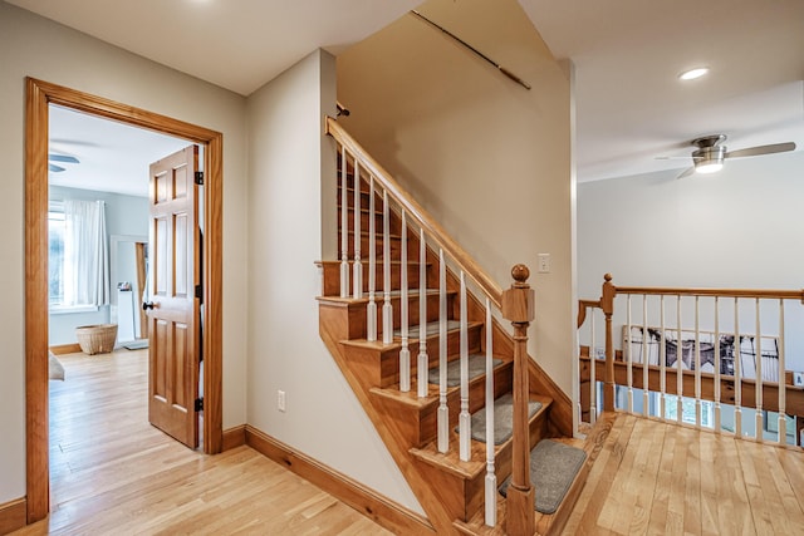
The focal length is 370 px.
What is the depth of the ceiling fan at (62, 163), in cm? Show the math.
Edges: (48, 162), (80, 162)
Physical span: about 34.8 cm
Apparent span = 80 - 48 = 32 px
Distance = focal length * physical span / apparent span = 370 * 34.8 / 32 = 402.4 cm
